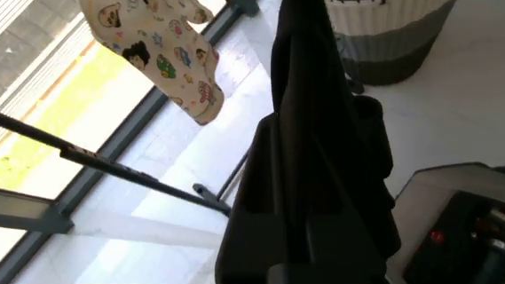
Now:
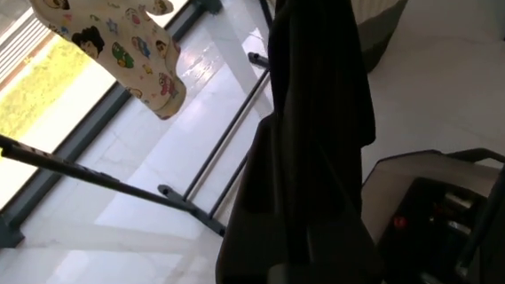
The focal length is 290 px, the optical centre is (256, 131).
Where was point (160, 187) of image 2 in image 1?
[195, 186]
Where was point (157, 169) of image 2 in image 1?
[193, 167]
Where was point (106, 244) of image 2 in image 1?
[145, 237]
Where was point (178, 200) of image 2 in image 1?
[212, 199]
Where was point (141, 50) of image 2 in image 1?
[183, 59]
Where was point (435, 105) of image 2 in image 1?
[482, 113]
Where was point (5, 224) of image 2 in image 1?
[59, 212]
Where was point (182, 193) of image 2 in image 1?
[216, 193]
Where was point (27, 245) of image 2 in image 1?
[76, 232]
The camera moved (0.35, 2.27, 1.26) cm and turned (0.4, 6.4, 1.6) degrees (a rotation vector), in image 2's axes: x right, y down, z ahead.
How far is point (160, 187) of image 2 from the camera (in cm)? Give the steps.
Match in image 1: (195, 186)
Lens distortion: small
With the camera's turn undone = (195, 186) rotated by (-0.4, -6.4, -1.6) degrees = (162, 192)
Parallax in y = 192 - 187 = 5 px, too small to triangulate
Depth: about 127.6 cm
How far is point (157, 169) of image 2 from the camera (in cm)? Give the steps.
Match in image 1: (193, 167)
Lens distortion: small
With the camera's turn undone = (193, 167) rotated by (-0.4, -6.4, -1.6) degrees = (159, 172)
Parallax in y = 172 - 169 = 3 px, too small to triangulate
Depth: about 132.9 cm
